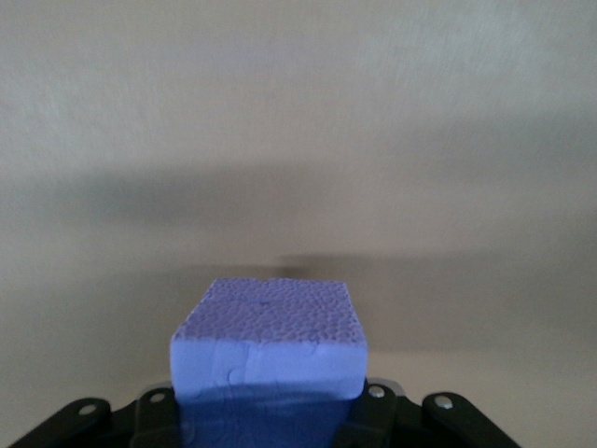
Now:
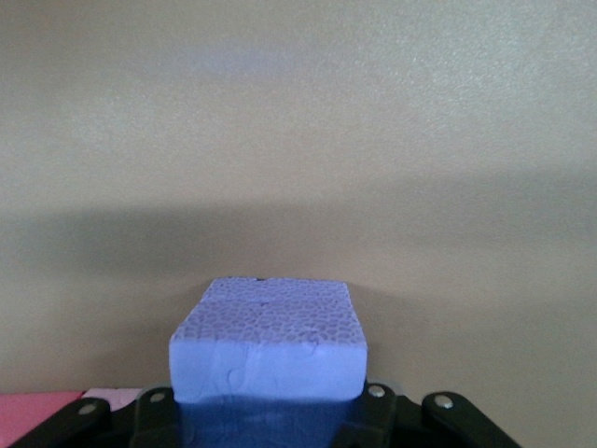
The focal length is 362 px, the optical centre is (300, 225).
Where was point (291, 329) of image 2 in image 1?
moved
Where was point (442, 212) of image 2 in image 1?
hidden
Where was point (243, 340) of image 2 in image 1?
moved
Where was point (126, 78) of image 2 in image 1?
[118, 302]
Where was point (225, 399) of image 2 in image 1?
moved
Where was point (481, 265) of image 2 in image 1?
hidden
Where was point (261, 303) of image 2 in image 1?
moved
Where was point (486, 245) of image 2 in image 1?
hidden
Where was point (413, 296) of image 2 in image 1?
hidden
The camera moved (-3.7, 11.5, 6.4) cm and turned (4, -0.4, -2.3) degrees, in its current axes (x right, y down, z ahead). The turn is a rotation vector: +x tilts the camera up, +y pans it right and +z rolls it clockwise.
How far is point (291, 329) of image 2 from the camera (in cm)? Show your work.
Same point in image 1: it moved, so can't triangulate
Depth ~ 10.8 cm
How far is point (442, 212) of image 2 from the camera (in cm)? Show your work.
Same point in image 1: hidden, so can't triangulate
Depth ~ 14.9 cm
